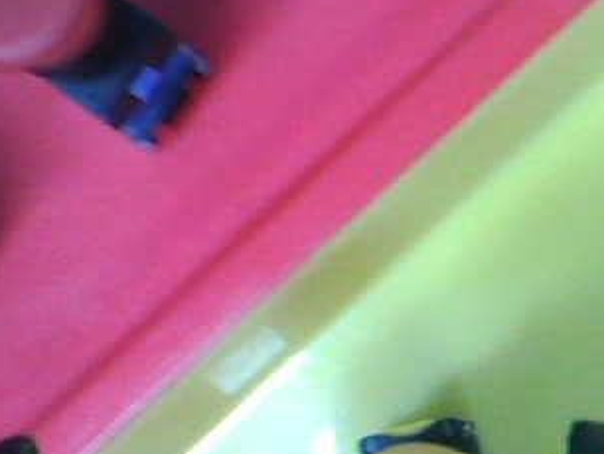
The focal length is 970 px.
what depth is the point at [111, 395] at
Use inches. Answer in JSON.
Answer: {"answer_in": 9.6}
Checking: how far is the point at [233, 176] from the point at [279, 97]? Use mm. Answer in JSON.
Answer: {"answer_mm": 26}
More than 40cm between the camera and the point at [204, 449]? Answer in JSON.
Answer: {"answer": false}
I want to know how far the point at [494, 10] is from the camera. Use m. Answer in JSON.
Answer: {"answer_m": 0.239}
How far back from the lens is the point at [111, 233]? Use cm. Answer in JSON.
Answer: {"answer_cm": 28.1}
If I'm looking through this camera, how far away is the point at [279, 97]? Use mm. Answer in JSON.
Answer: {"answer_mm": 276}
